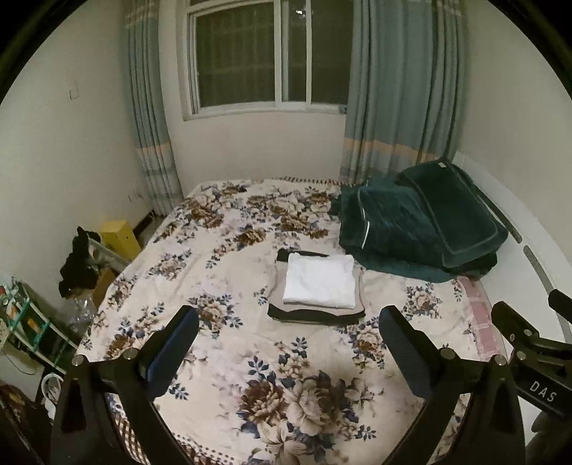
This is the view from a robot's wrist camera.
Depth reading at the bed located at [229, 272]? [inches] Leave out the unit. 35.3
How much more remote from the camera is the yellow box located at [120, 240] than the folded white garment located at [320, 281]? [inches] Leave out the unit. 28.7
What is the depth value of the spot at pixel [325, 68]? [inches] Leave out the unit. 49.8
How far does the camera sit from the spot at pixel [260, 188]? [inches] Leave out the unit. 56.6
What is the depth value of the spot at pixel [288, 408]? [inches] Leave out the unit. 19.7
